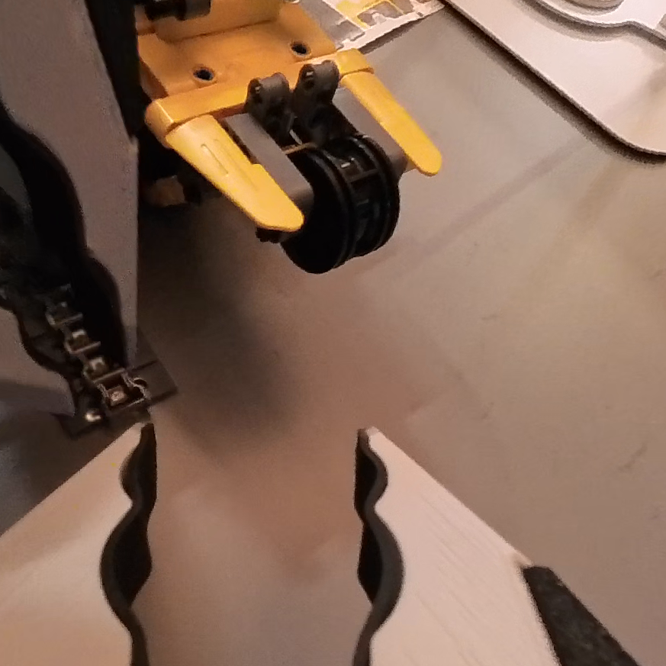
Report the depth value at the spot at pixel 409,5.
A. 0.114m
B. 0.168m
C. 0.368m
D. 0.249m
C. 0.368m
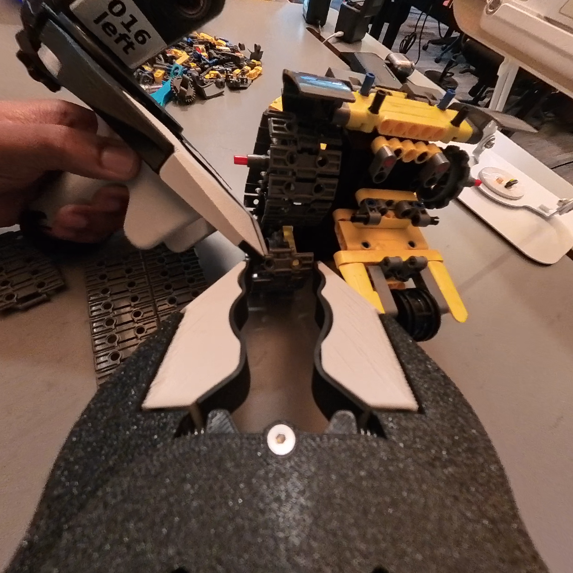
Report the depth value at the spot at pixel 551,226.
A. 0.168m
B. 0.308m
B. 0.308m
